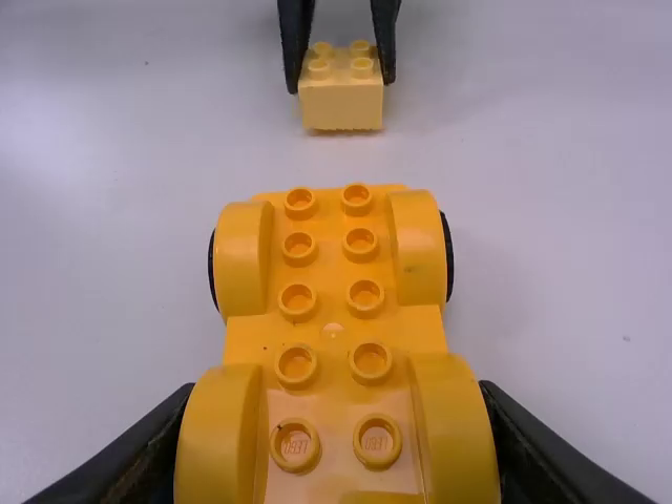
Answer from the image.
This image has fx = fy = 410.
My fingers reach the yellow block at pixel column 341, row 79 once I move 0.1 centimetres right, 6.5 centimetres up and 10.8 centimetres forward.
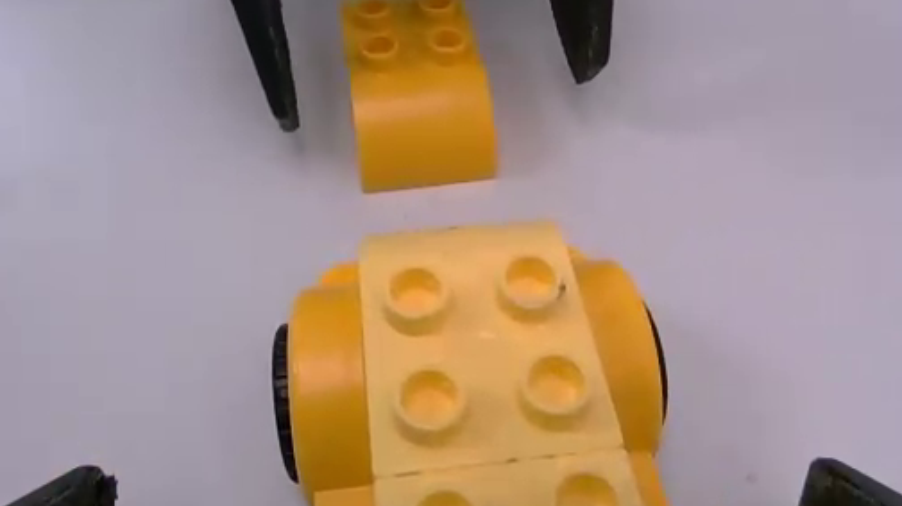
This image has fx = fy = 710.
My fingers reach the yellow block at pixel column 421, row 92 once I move 0.8 centimetres left, 3.5 centimetres up and 8.9 centimetres forward.
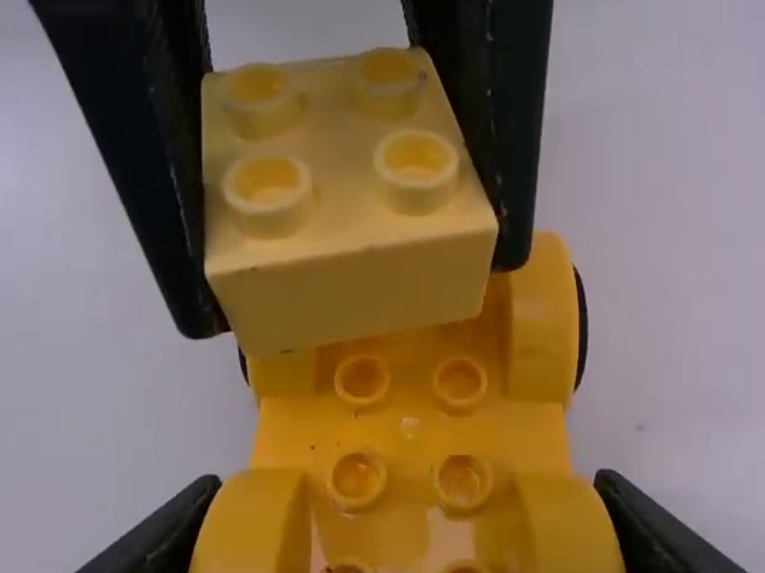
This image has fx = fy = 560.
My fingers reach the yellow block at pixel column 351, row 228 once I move 0.7 centimetres left, 5.3 centimetres up and 1.2 centimetres back.
